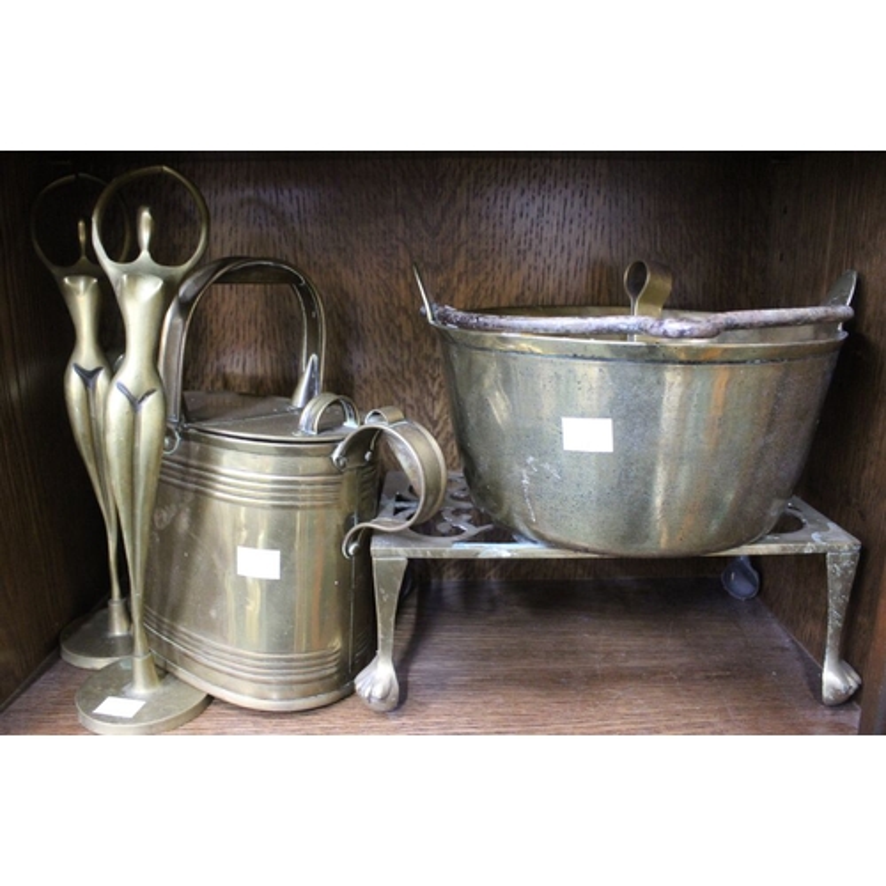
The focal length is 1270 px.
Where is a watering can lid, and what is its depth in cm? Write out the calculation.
Pixel: (264, 419)
Edge pixels: (186, 410), (353, 427)
Size in the image = √((353 - 186)² + (427 - 410)²) = 168 px
Real size ≈ 12.0 cm
Distance = focal length × real size / size in the image = 1270 × 12.0 / 168 = 90.7 cm
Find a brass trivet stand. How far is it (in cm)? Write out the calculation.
Pixel: (505, 546)
Edge pixels: (374, 567), (853, 578)
Size in the image = √((853 - 374)² + (578 - 567)²) = 479 px
Real size ≈ 34.0 cm
Distance = focal length × real size / size in the image = 1270 × 34.0 / 479 = 90.1 cm
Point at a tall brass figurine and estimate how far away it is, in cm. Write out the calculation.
Pixel: (140, 475)
Edge pixels: (135, 730), (151, 167)
Size in the image = √((151 - 135)² + (730 - 167)²) = 563 px
Real size ≈ 37.8 cm
Distance = focal length × real size / size in the image = 1270 × 37.8 / 563 = 85.3 cm
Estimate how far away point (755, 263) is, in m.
1.073
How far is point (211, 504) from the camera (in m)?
0.886
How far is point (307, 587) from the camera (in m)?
0.891
